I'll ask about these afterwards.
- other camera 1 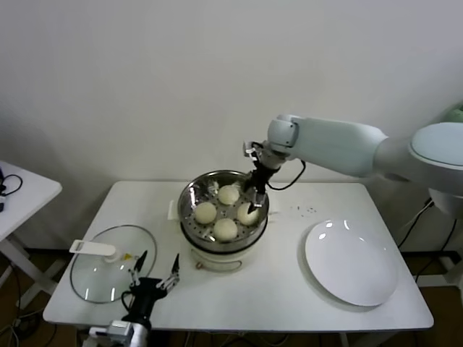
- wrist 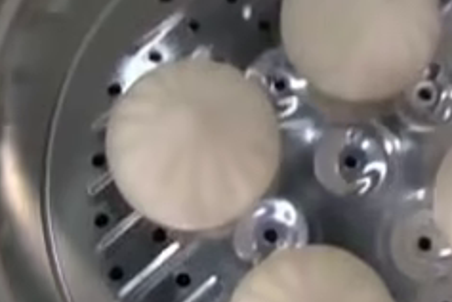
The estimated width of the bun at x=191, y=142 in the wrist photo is 76 mm.
